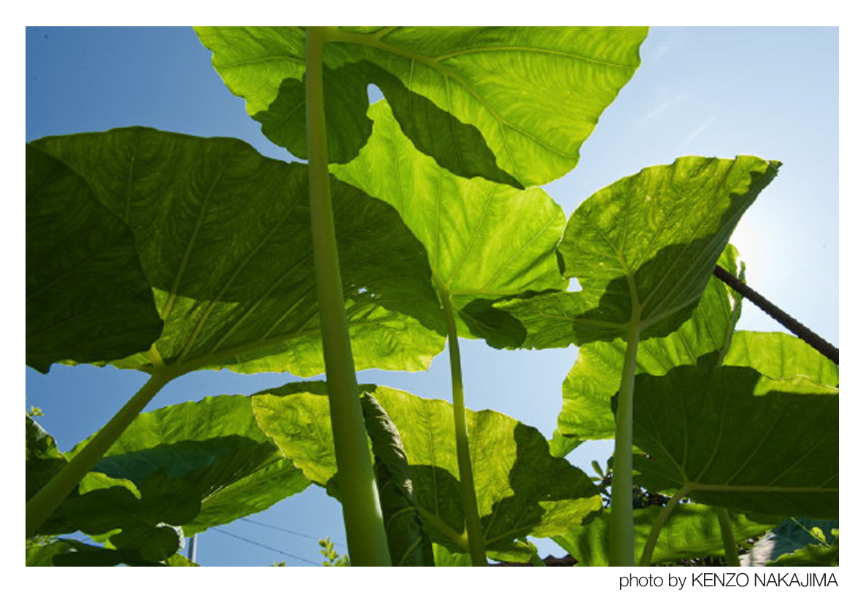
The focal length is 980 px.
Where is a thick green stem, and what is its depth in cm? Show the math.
Pixel: (335, 333)
Endpoints: (310, 27), (366, 561)
Size in the image = sqrt((366 - 310)^2 + (561 - 27)^2) = 537 px
True size: about 60.0 cm
Distance = focal length * true size / size in the image = 980 * 60.0 / 537 = 109.5 cm
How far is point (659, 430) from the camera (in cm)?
158.5
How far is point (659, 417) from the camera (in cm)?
156.7
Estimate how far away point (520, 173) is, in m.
1.63
